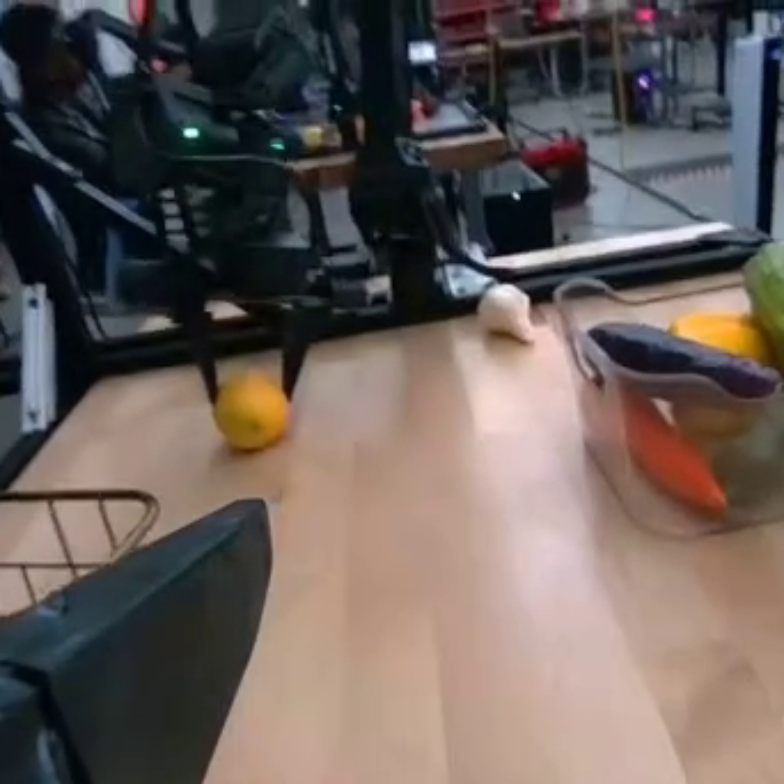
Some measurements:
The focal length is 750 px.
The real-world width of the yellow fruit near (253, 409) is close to 57 millimetres.
